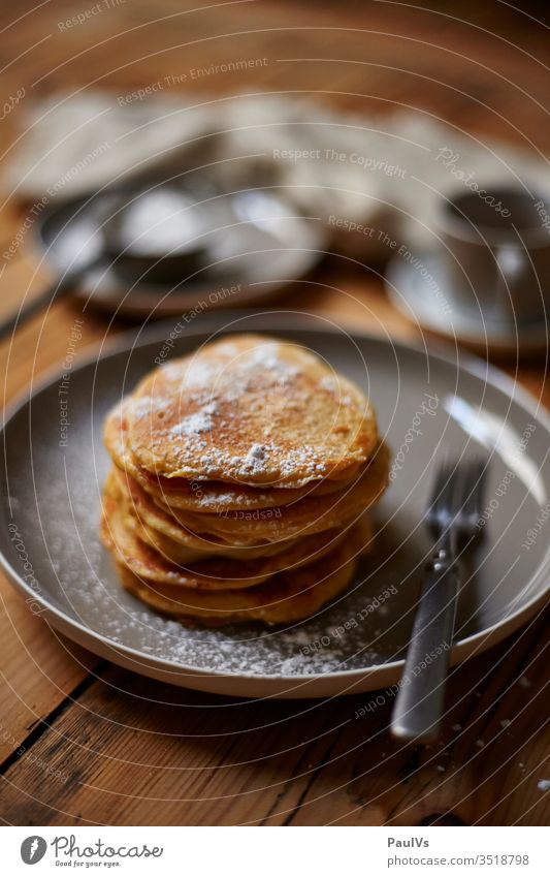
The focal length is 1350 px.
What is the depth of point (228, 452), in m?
0.530
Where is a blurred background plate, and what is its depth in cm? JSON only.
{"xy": [227, 273], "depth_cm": 77.1}
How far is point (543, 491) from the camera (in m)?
0.590
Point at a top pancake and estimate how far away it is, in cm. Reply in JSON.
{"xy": [203, 489], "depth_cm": 52.6}
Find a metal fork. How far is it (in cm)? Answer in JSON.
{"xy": [439, 599], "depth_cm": 52.1}
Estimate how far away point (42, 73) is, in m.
1.009
